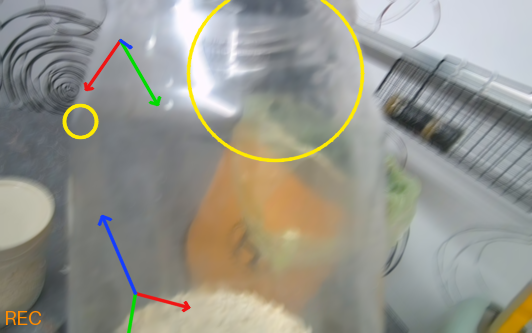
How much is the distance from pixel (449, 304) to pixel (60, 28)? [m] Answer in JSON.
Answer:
{"estimate_m": 0.938}
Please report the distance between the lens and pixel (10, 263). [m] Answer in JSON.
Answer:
{"estimate_m": 0.199}
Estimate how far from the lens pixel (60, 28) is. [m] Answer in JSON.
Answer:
{"estimate_m": 0.477}
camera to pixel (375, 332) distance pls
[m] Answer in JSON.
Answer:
{"estimate_m": 0.487}
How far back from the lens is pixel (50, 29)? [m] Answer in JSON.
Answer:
{"estimate_m": 0.469}
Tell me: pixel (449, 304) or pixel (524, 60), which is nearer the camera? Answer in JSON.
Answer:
{"estimate": "pixel (524, 60)"}
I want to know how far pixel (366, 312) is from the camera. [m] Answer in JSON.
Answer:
{"estimate_m": 0.312}
